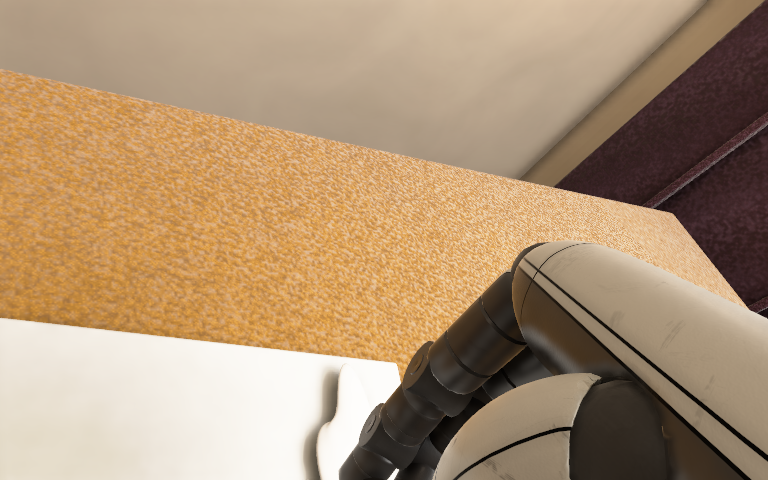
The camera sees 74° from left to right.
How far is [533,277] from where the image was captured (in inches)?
5.85

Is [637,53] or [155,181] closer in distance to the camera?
[155,181]

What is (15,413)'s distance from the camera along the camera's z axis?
0.268 metres

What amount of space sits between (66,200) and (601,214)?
2.860 feet

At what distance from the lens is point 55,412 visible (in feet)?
0.911

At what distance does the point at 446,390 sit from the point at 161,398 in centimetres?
20.1

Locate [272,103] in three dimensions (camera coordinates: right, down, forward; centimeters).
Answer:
(-25.3, -31.0, 115.9)

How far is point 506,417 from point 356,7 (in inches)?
41.72

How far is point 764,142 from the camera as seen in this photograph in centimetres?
121.9

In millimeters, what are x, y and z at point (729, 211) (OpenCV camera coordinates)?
(858, -71, 1266)

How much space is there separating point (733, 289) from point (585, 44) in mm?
730

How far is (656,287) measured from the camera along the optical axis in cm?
11.1

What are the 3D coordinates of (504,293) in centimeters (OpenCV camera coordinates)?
(4.1, 1.8, 17.4)

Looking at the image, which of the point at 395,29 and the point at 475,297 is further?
the point at 395,29

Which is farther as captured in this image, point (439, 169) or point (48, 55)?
point (48, 55)

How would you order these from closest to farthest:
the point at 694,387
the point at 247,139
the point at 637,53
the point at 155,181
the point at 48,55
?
1. the point at 694,387
2. the point at 155,181
3. the point at 247,139
4. the point at 48,55
5. the point at 637,53

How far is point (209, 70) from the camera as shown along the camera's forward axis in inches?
40.63

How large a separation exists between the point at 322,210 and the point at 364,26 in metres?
0.702

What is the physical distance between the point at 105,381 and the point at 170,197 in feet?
0.548

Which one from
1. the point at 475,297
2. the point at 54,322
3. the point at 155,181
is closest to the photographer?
the point at 54,322

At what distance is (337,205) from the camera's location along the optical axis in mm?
534

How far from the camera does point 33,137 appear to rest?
381mm

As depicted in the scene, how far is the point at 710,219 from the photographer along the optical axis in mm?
1297
